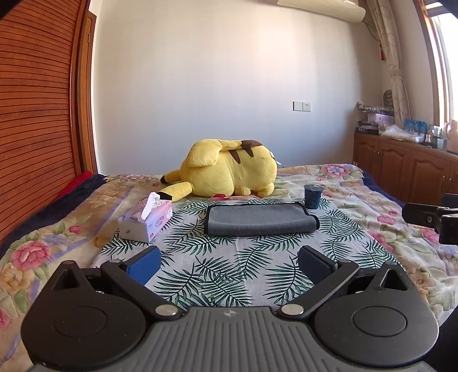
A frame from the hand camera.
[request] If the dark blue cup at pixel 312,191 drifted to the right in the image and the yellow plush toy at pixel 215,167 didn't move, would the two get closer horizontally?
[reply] No.
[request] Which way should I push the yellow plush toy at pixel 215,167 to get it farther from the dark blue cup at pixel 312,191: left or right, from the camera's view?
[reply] Left.
